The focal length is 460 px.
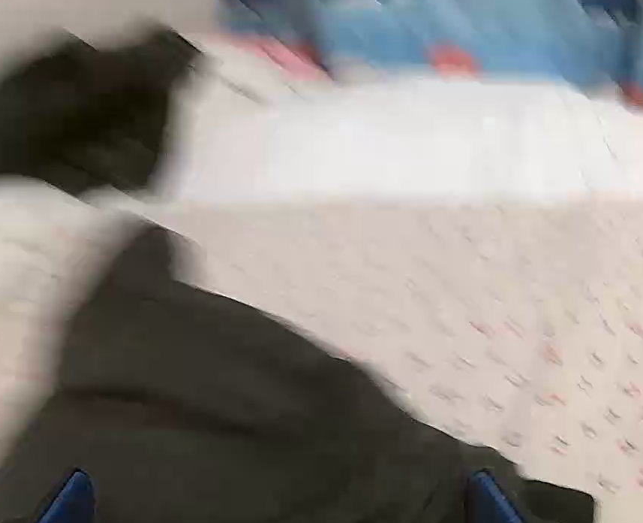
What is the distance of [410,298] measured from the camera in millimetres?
421

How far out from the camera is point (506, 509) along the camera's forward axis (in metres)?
0.091

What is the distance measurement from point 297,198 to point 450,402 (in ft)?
1.193

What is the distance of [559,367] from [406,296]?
0.506ft

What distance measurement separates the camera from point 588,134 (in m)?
0.621

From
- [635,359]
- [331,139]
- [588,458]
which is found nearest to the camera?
[588,458]

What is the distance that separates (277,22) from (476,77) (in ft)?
1.454

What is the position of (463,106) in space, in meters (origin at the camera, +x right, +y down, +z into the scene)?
(0.237, -0.264, 0.723)

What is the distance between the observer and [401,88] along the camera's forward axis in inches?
31.48

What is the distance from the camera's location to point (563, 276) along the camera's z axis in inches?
16.48

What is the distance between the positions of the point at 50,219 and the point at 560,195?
679 mm

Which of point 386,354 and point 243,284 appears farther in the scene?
point 243,284

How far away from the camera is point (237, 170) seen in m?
0.682

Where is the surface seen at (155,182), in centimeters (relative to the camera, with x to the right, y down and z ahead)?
(-24.8, -12.6, 67.2)

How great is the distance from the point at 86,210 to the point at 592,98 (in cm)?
86.7

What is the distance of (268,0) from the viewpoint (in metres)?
0.923

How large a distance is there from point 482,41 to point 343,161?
1.479ft

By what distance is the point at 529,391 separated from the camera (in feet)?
1.050

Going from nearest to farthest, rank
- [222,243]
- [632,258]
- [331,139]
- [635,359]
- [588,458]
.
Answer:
1. [588,458]
2. [635,359]
3. [632,258]
4. [222,243]
5. [331,139]

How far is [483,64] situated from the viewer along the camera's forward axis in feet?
2.766

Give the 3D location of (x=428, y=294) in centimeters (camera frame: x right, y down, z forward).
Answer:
(9.9, 2.9, 42.2)

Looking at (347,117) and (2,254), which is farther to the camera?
(347,117)
